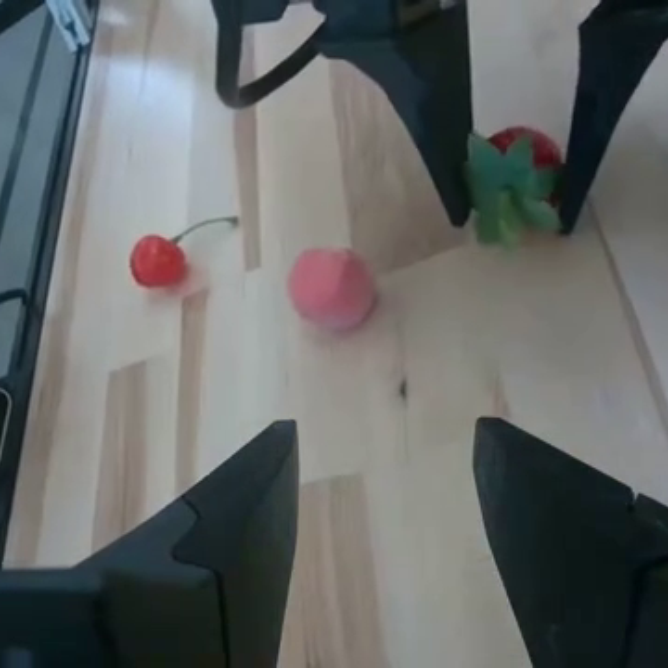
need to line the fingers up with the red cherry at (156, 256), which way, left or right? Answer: Left for the red cherry at (156, 256).
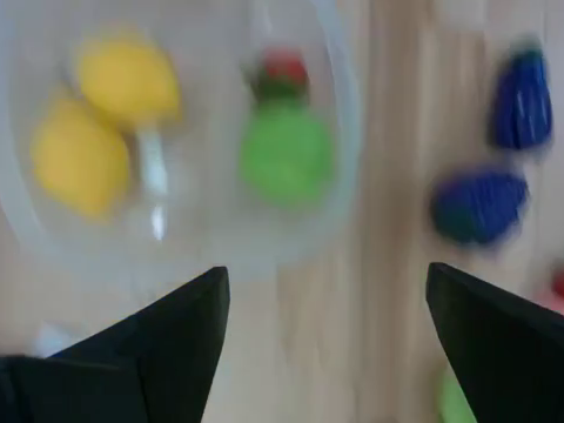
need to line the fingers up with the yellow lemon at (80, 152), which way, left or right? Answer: Left for the yellow lemon at (80, 152).
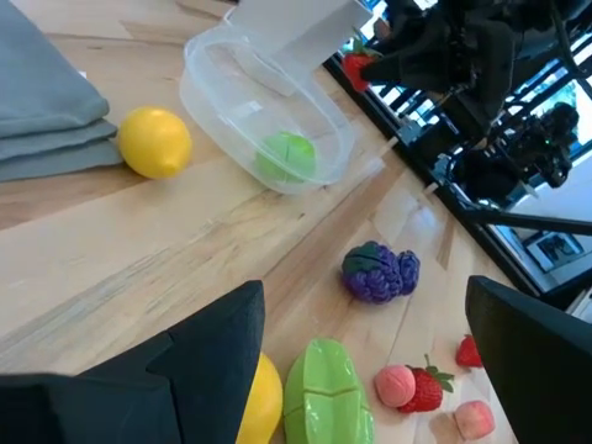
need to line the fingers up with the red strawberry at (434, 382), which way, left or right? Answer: Right for the red strawberry at (434, 382).
